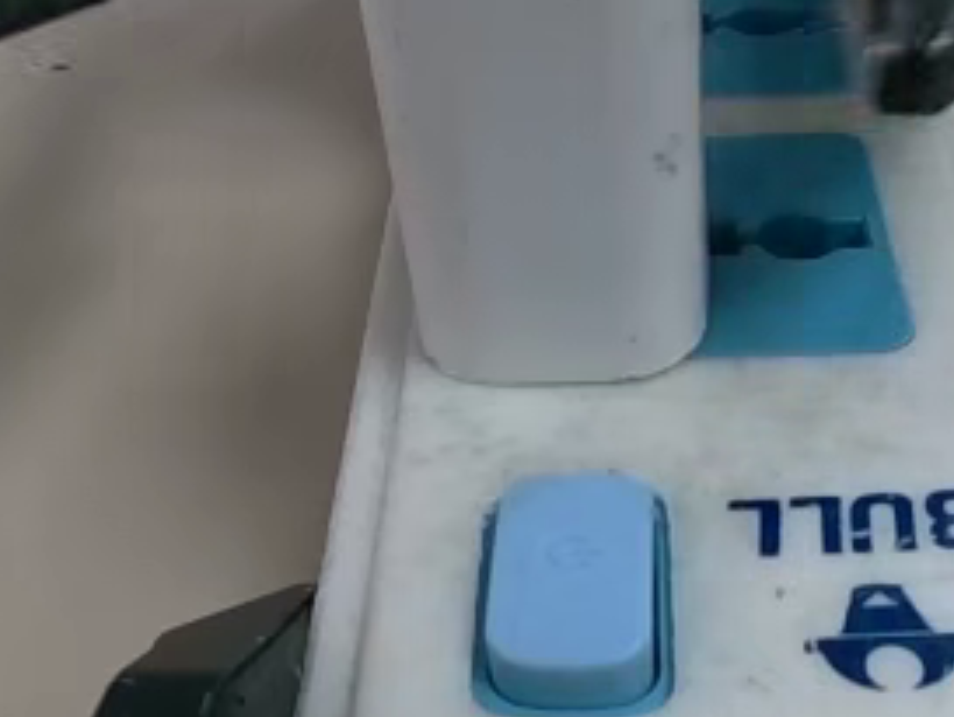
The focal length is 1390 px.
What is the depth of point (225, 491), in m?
0.14
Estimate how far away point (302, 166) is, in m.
0.18
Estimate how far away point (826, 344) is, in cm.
10.9
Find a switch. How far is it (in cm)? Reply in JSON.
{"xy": [567, 613], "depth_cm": 8.8}
